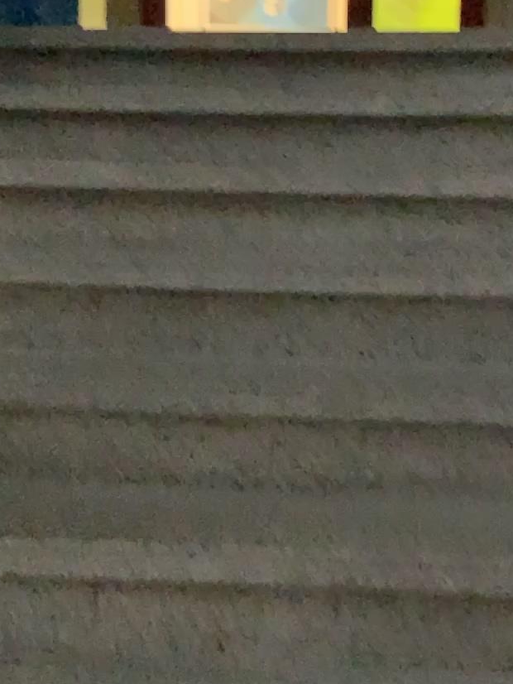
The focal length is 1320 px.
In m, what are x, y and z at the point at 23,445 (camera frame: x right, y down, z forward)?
(-0.35, 0.16, 2.00)

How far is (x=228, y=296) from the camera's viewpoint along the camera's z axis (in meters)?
2.33

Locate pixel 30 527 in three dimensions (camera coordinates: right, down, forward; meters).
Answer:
(-0.31, 0.26, 1.85)

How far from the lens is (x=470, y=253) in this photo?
2352mm

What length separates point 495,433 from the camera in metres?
1.91

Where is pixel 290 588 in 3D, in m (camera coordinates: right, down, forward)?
(0.04, 0.30, 1.61)

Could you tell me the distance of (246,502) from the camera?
6.00 ft

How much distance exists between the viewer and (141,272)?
7.75 feet

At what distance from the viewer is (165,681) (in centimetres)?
160

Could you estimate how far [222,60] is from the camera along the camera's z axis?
9.23 ft

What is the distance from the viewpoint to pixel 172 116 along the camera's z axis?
111 inches

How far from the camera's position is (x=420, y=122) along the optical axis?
266cm
